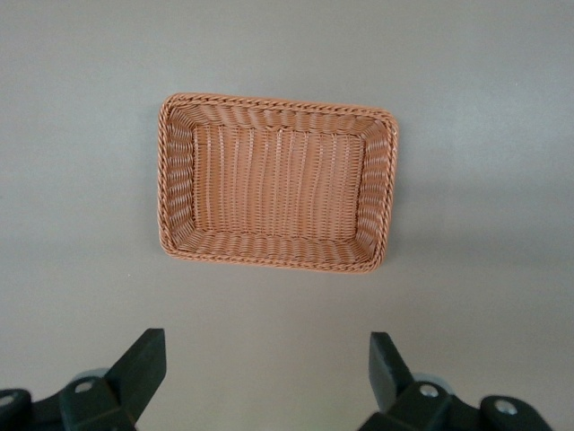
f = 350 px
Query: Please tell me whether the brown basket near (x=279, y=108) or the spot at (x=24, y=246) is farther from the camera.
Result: the spot at (x=24, y=246)
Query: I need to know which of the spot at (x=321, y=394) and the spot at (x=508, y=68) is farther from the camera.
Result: the spot at (x=321, y=394)
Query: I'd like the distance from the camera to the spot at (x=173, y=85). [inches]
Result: 21.6 inches
